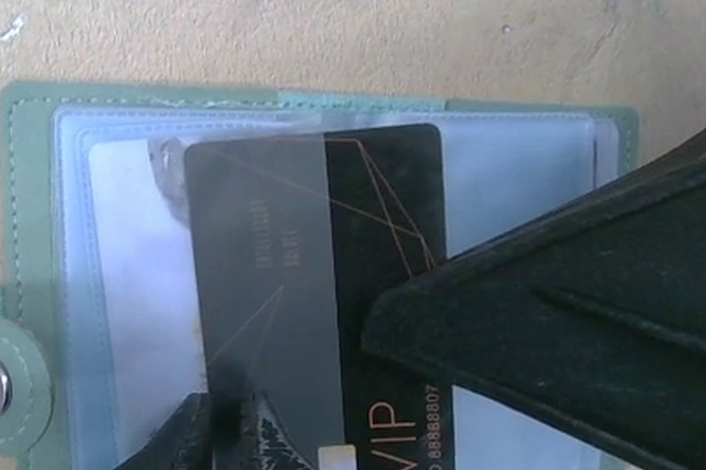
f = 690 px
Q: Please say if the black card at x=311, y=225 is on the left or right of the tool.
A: Right.
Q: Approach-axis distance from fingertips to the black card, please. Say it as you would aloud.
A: One inch.
